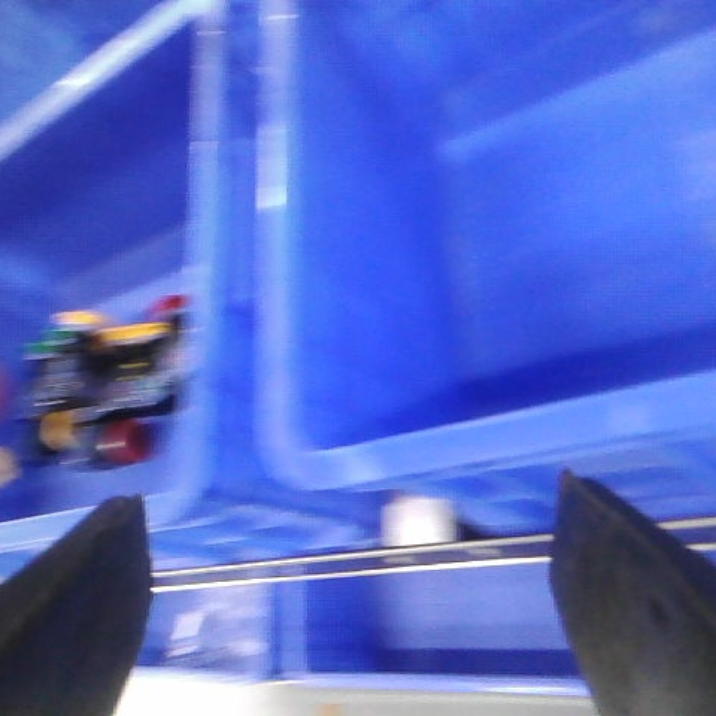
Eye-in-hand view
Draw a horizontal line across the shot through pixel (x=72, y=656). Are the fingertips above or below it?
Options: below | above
above
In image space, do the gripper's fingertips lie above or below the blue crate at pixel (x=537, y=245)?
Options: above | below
below
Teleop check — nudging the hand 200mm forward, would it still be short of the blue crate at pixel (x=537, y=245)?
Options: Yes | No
Yes
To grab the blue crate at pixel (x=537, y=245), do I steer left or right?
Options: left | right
right
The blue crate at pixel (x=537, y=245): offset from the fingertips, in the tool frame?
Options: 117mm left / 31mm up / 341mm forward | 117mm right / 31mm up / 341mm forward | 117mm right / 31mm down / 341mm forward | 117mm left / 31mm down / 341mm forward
117mm right / 31mm down / 341mm forward
